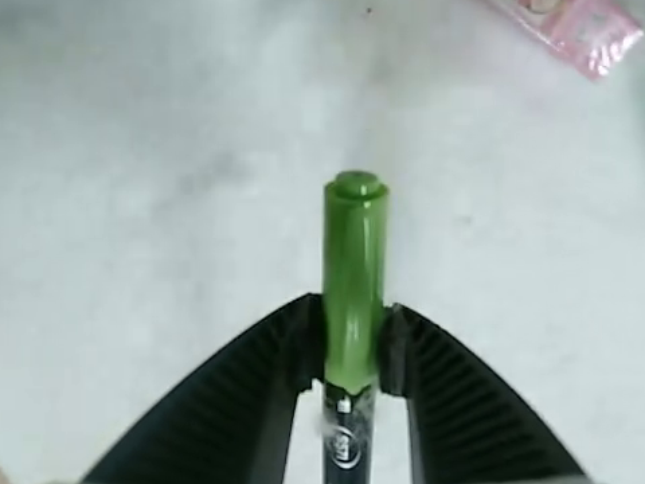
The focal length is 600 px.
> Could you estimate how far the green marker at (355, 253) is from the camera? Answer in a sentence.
It's 12.2 centimeters away.
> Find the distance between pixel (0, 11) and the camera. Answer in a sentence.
Its depth is about 17.3 centimeters.
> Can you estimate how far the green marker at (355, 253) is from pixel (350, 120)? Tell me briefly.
approx 6.8 centimeters
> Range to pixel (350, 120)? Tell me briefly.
Estimated at 17.8 centimeters.
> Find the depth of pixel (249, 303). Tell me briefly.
20.7 centimeters.
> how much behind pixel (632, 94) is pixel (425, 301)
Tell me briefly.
Looks like 3.6 centimeters.
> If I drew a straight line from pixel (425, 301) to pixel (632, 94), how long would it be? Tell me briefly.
About 9.0 centimeters apart.
